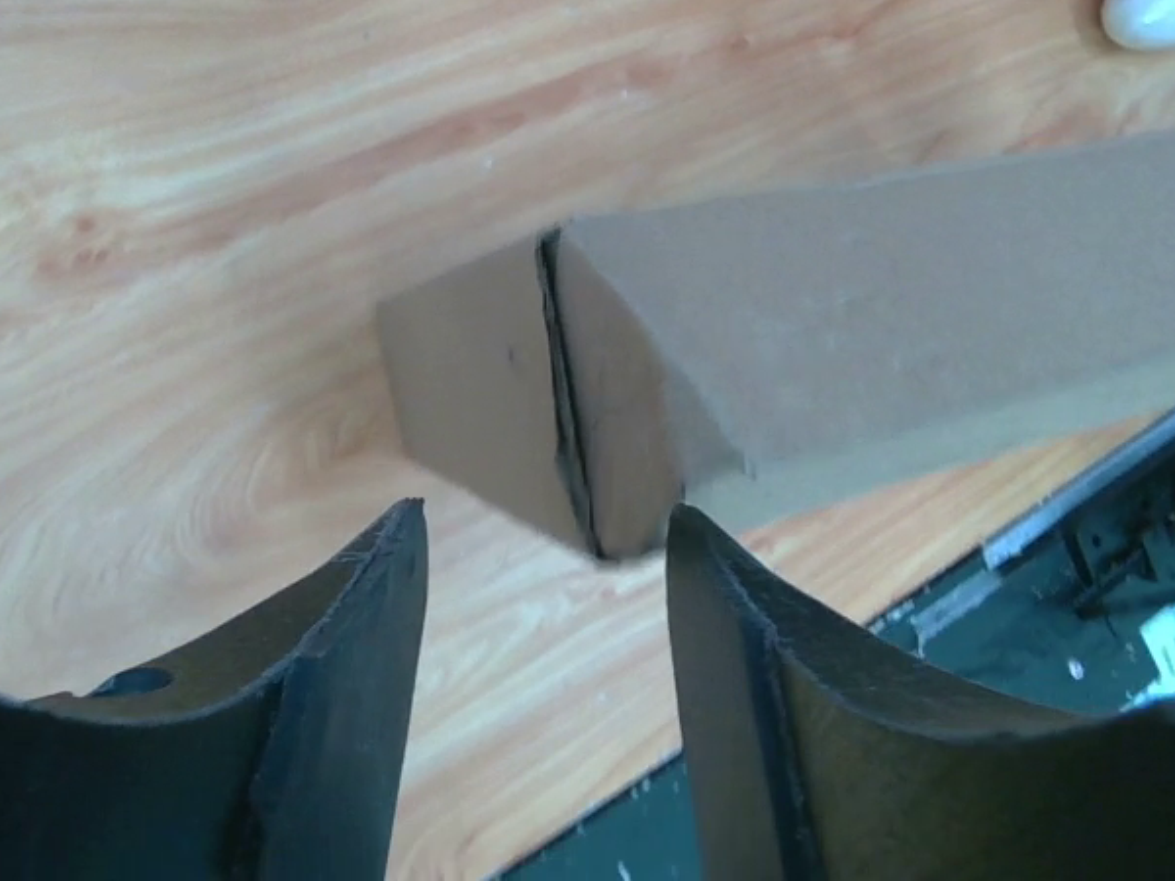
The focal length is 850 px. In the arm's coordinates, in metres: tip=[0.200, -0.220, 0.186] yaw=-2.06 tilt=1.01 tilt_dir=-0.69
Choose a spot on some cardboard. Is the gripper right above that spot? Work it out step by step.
Cardboard: pixel (743, 357)
Going straight down, the gripper lands at: (400, 502)
Error right in the image ≈ 0.033 m
Error up in the image ≈ 0.029 m
Image right, in the arm's axes = (cos(yaw), sin(yaw)) = (cos(-2.06), sin(-2.06)) = (-0.470, -0.883)
Image up, in the arm's axes = (-sin(yaw), cos(yaw)) = (0.883, -0.470)
Move = error right × image right + error up × image up = 0.033 × (-0.470, -0.883) + 0.029 × (0.883, -0.470) = (0.010, -0.043) m
Goal = tip + move = (0.200, -0.220) + (0.010, -0.043) = (0.210, -0.263) m
Distance to move = √(0.010² + (-0.043)²) = 0.044 m
Lined up (within 0.02 m)? 0.044 ≥ 0.02, so no
